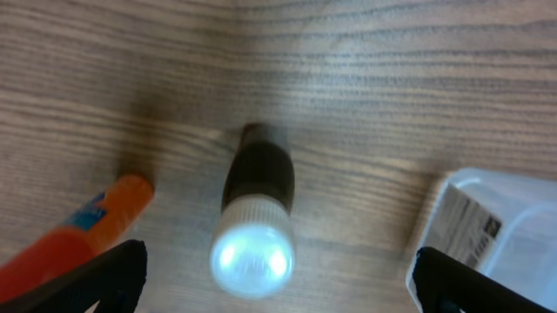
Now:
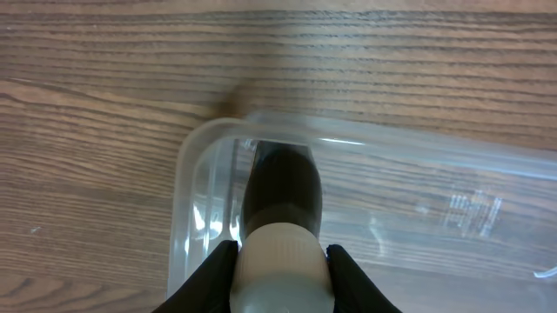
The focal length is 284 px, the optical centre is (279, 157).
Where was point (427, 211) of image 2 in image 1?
out of view
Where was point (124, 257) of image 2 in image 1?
[297, 299]
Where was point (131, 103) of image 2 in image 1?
[344, 156]
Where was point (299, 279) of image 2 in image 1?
moved
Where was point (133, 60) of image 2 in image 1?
[356, 117]
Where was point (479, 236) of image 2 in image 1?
out of view
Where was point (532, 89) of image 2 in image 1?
out of view
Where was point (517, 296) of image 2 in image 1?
out of view
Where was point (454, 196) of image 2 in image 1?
out of view
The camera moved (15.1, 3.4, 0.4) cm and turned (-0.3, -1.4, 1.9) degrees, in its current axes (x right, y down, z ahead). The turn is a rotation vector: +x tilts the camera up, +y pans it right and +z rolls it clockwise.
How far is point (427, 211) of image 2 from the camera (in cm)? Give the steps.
Same point in image 1: out of view, so can't triangulate
Estimated depth ≈ 22.0 cm
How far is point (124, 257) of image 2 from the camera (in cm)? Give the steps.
Same point in image 1: (297, 299)
Lens distortion: small
With the camera's turn undone = (297, 299) rotated by (0.3, 1.4, -1.9) degrees = (309, 297)
Disparity in x = 309 − 124 = 185 px
Pixels from centre = 309 − 279 = 30 px
Depth = (focal length × move right − pixels from centre × move ahead) / disparity = (284 × 15.1 − 30 × 0.4) / 185 = (4288.4 − 12) / 185 = 4276.4 / 185 = 23.1 cm
